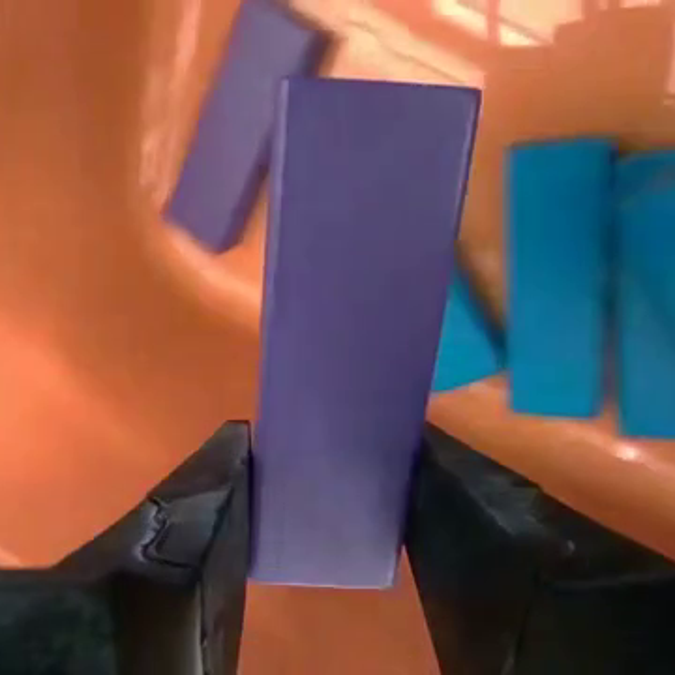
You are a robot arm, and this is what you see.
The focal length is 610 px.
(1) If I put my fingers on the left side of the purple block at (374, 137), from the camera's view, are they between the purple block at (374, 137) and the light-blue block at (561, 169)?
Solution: no
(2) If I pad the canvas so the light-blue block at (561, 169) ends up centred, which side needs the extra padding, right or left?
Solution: right
